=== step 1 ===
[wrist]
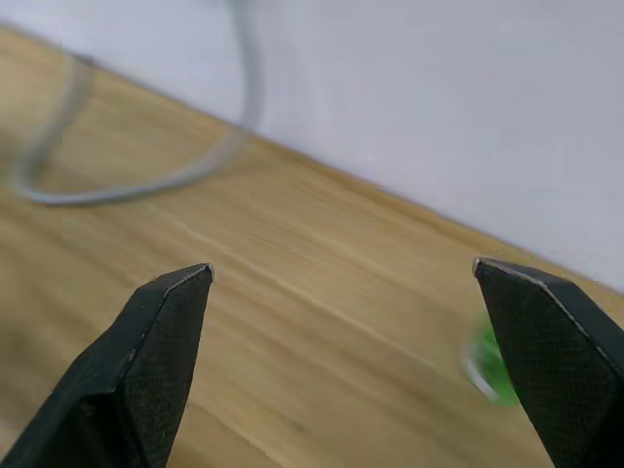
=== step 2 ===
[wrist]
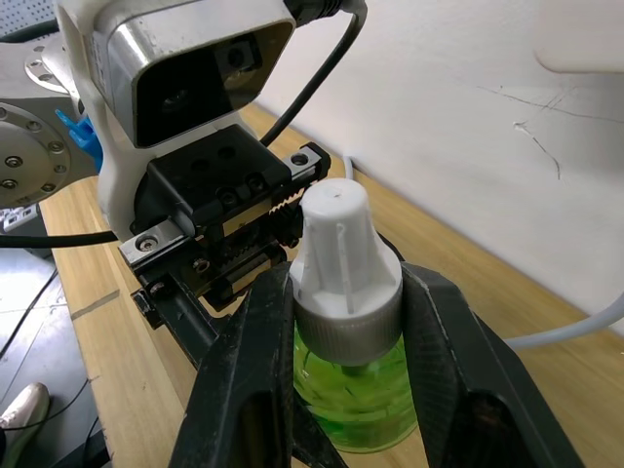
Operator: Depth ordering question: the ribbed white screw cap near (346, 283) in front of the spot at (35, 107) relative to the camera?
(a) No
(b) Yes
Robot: (b)
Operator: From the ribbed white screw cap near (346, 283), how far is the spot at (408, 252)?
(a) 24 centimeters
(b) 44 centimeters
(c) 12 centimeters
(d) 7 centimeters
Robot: (a)
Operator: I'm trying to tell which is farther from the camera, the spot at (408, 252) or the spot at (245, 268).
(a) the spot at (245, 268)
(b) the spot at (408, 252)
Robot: (b)
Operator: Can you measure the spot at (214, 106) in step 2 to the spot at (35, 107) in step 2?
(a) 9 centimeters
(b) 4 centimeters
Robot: (a)
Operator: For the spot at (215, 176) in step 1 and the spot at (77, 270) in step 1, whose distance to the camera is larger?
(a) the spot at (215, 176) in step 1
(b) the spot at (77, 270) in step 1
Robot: (a)
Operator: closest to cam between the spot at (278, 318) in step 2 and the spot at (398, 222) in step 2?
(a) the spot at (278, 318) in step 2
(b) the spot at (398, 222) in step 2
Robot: (a)
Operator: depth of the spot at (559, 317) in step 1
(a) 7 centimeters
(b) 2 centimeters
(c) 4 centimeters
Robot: (a)
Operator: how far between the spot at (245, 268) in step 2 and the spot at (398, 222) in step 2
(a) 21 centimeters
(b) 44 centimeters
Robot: (a)
